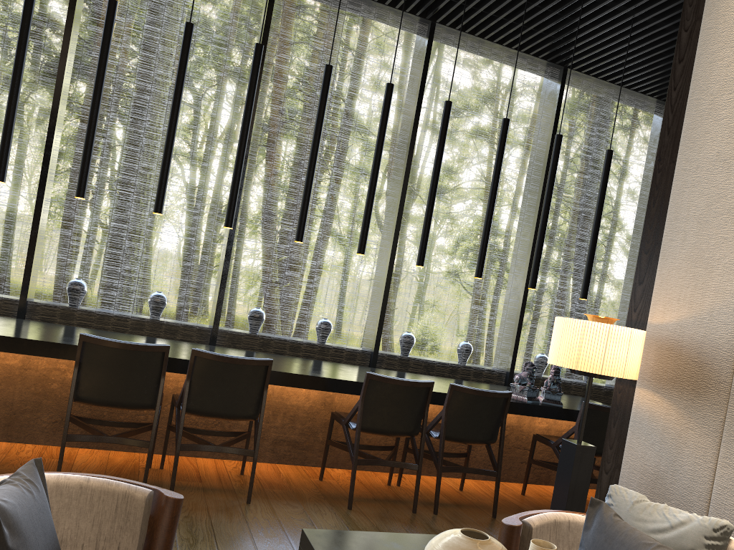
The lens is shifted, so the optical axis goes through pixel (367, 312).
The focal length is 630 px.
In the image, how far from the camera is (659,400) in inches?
107

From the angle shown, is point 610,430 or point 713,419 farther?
point 610,430

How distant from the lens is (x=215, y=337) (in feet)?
18.0

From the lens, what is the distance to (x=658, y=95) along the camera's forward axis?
6708mm

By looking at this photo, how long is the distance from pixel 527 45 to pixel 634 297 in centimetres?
405

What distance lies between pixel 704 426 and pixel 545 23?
4.39 m

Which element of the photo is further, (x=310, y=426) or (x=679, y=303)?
(x=310, y=426)

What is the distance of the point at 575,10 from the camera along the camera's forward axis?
527 cm

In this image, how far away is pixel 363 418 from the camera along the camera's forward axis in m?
3.92

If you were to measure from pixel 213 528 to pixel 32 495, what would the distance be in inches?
65.8

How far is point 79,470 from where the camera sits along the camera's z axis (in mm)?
3665

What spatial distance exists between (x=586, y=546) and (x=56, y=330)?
3.58 m

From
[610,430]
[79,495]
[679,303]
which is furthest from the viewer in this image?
[610,430]

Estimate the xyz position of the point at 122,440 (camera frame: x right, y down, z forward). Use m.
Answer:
(-1.32, 0.69, 3.43)

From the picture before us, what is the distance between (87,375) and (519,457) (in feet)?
11.1

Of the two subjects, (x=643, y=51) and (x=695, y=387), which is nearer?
(x=695, y=387)

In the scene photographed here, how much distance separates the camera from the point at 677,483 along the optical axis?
2561mm

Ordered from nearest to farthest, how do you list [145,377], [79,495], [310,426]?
[79,495] < [145,377] < [310,426]

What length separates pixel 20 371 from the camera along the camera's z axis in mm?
3936

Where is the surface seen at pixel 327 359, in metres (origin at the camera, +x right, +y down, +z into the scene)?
(-0.36, 0.44, 5.89)

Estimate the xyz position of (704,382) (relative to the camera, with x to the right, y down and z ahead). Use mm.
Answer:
(1339, 279, 2515)

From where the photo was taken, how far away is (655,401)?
8.97ft

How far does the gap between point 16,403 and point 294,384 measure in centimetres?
172
